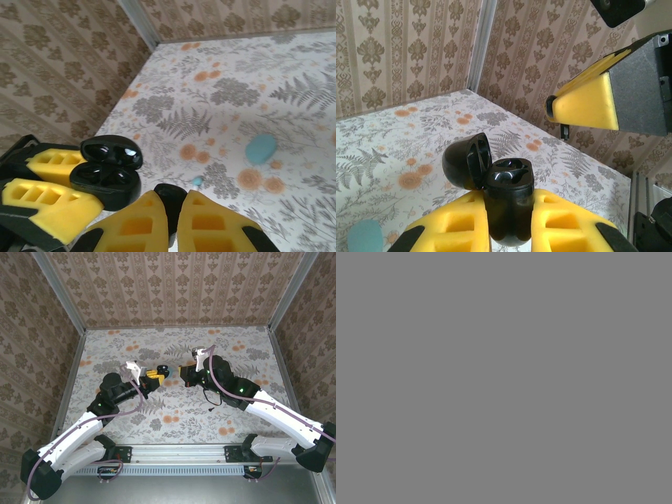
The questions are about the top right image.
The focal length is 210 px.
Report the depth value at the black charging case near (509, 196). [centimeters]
7.2 cm.
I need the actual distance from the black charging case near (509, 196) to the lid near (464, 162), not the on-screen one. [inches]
0.8 in.
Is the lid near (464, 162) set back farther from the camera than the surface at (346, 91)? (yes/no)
No.
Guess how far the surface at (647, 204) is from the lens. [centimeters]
56.3 cm.
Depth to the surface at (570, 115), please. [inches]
5.1 in.
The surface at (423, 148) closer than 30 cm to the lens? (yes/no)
No.
